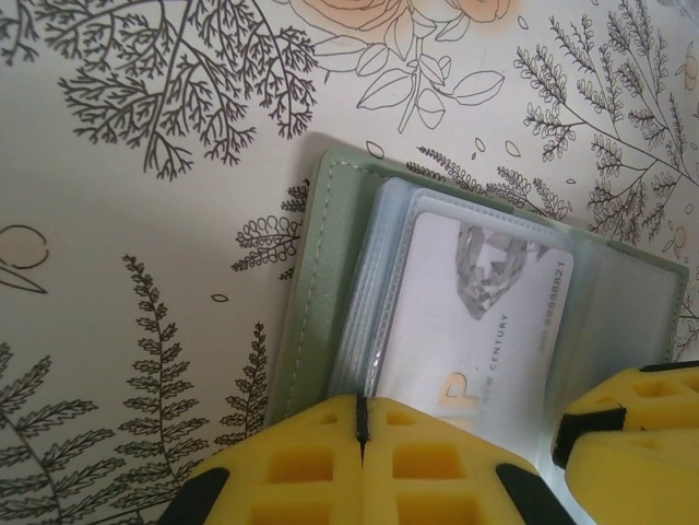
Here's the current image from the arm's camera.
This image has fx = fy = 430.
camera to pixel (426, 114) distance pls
0.108m.
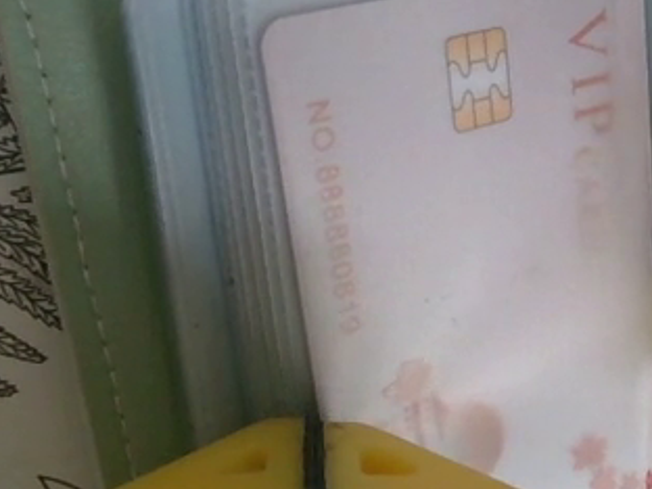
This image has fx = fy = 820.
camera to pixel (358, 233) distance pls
0.092m.
